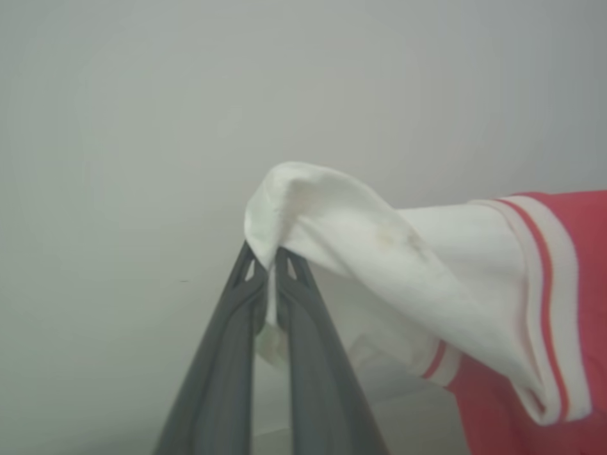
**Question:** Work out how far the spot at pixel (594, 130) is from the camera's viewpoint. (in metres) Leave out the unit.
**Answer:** 0.445

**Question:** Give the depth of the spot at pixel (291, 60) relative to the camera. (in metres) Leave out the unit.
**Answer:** 0.341

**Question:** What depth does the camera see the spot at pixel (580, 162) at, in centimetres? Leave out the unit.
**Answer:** 45.9

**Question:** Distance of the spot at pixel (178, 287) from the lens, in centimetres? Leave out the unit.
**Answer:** 41.3

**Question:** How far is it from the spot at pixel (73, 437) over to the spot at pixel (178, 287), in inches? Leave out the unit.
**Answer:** 13.2

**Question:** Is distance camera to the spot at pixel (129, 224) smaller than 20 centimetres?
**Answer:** no

